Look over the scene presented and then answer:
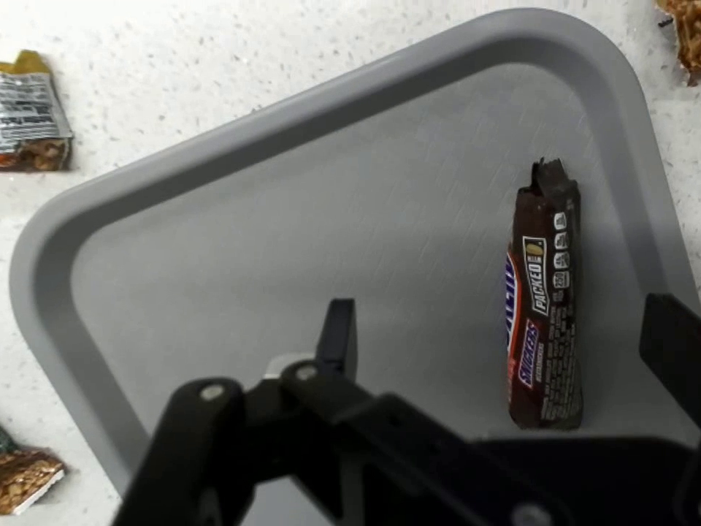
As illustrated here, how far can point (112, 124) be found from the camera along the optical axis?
259 mm

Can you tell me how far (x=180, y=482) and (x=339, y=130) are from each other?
7.45 inches

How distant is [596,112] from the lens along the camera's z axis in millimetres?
231

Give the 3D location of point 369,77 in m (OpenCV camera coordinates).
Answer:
(0.008, -0.079, 0.225)

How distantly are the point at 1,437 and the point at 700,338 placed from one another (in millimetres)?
330

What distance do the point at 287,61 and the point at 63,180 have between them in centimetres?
12.2

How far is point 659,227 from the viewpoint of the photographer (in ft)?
0.76

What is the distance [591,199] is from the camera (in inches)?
9.63

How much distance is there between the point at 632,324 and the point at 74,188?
0.27m

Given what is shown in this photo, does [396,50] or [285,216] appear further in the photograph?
[285,216]

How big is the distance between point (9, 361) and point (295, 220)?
0.17 meters

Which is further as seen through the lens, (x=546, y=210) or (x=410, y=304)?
(x=410, y=304)

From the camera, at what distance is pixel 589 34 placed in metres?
0.21

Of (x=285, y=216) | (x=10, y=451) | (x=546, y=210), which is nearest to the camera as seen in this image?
(x=546, y=210)

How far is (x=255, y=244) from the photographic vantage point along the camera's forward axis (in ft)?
0.87

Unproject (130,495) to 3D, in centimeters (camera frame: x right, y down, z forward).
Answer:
(-3.3, 3.5, 8.3)

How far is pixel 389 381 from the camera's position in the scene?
0.910ft

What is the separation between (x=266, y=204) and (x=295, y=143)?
0.107 feet

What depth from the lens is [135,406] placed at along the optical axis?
29.3 cm

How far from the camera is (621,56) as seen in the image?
0.703 feet

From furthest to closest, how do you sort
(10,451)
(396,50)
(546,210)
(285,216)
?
(10,451) → (285,216) → (396,50) → (546,210)

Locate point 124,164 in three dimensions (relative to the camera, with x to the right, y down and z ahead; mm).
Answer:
(-106, -47, 263)

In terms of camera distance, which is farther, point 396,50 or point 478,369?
point 478,369
